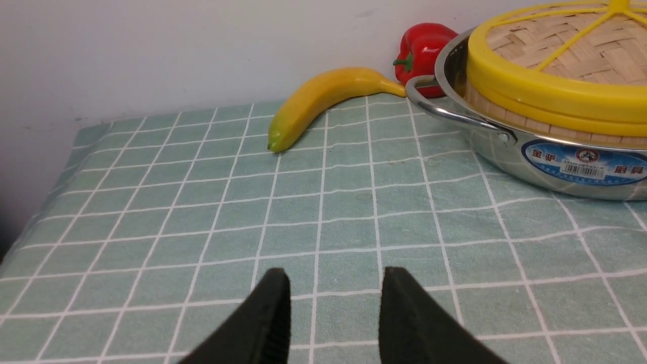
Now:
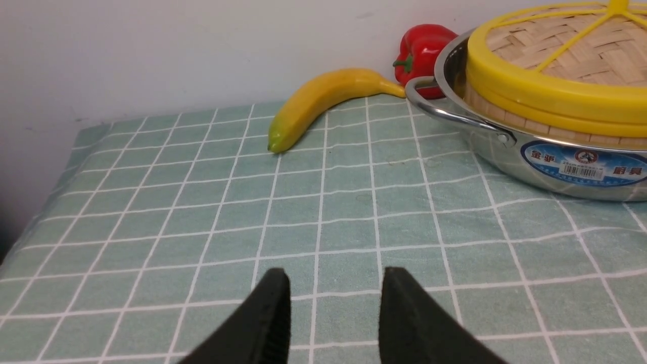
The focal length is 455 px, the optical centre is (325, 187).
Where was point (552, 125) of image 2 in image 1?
[553, 124]
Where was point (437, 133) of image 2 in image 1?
[438, 132]
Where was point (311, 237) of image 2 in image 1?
[311, 236]
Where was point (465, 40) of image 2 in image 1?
[465, 39]
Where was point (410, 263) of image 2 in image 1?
[411, 262]
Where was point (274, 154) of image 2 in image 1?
[274, 154]
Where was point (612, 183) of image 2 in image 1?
[614, 182]
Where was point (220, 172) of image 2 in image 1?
[220, 171]
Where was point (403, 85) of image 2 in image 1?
[403, 84]
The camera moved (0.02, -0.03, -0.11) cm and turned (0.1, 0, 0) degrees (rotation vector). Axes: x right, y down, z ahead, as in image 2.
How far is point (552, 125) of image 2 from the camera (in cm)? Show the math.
Same point in image 1: (553, 124)
Lens distortion: small
With the camera's turn undone = (553, 124) rotated by (-0.1, 0, 0) degrees = (553, 125)
Disparity in x = 553 - 552 = 1 px, too small to triangulate
Estimated depth ≈ 30.6 cm
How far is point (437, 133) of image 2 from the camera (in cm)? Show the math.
Same point in image 1: (438, 132)
Lens distortion: small
With the camera's turn undone = (438, 132) rotated by (-0.1, 0, 0) degrees = (438, 133)
Disparity in x = 438 - 437 = 1 px, too small to triangulate
Estimated depth ≈ 45.6 cm
